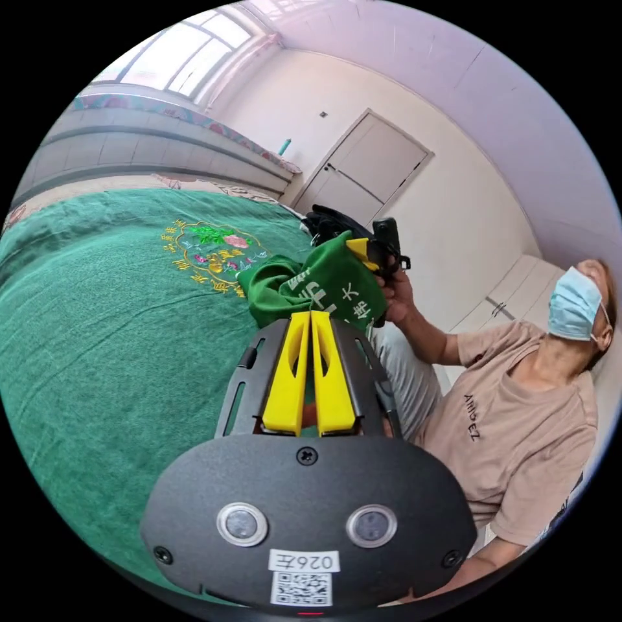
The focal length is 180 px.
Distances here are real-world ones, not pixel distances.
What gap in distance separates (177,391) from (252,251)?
1.907ft

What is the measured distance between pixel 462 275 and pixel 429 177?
226.9cm

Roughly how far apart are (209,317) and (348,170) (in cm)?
409.5

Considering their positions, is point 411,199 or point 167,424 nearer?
point 167,424

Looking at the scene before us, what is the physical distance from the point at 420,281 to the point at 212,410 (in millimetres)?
4346

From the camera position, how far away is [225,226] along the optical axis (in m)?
0.680

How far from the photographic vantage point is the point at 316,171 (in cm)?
309.9

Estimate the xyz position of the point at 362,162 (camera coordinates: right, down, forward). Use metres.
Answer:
(0.985, -3.137, 2.833)

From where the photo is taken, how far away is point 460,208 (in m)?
2.680

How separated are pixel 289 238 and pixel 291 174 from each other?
331.5 cm

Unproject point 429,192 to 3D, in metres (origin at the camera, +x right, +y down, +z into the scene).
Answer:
(2.363, -2.558, 2.740)

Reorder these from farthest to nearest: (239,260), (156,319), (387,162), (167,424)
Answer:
(387,162) → (239,260) → (156,319) → (167,424)

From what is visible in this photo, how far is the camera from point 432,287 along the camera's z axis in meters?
3.602

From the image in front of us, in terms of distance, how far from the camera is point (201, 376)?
271mm

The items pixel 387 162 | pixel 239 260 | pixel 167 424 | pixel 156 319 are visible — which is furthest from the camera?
pixel 387 162

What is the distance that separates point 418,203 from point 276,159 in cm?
284.8

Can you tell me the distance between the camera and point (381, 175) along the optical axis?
2.875m

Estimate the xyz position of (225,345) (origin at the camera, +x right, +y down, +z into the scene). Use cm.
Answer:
(-18.1, 5.6, 34.4)

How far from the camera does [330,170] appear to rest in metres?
3.054

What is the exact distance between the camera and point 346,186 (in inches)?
124.35

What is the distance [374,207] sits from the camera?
10.667 feet

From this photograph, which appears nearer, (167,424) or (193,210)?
(167,424)

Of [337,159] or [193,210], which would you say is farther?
[337,159]
